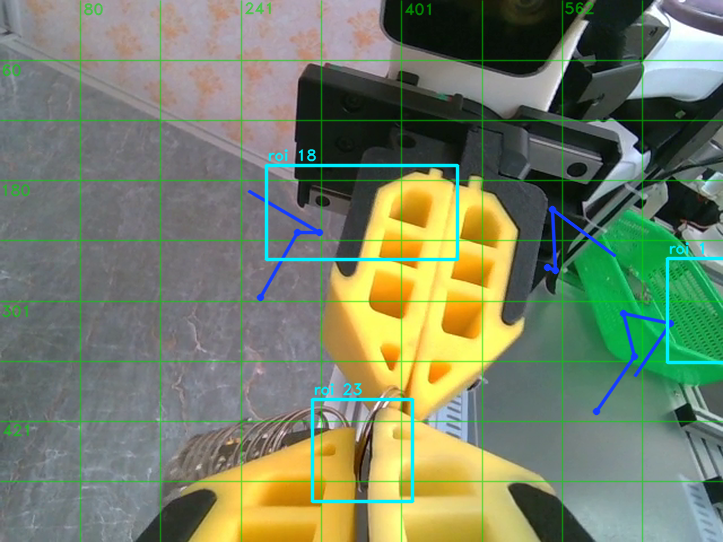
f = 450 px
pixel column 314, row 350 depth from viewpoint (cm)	50.3
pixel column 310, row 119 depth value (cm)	13.8
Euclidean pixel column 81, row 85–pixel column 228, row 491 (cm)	76.5
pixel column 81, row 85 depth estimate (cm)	64.9
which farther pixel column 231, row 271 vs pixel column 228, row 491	pixel column 231, row 271
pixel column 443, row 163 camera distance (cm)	12.3
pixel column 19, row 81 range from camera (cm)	60.2
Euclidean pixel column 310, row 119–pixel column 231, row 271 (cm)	41.8
